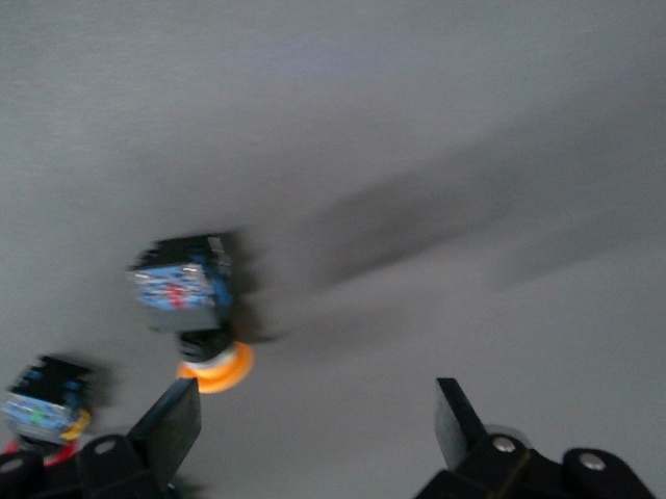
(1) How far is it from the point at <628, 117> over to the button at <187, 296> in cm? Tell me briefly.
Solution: It comes to 21.4 cm.
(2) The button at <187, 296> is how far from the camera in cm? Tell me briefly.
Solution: It's roughly 19.4 cm from the lens.
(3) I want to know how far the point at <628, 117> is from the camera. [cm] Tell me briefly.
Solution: Estimated at 17.1 cm.
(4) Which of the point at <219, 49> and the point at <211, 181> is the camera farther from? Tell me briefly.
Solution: The point at <211, 181> sits farther back.
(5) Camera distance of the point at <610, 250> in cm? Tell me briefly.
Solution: 20.5 cm.
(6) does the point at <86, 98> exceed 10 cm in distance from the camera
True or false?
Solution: true
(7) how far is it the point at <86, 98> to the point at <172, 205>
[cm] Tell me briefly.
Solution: About 5.7 cm apart.
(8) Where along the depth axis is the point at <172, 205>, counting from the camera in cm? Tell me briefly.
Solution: 19.7 cm, roughly.
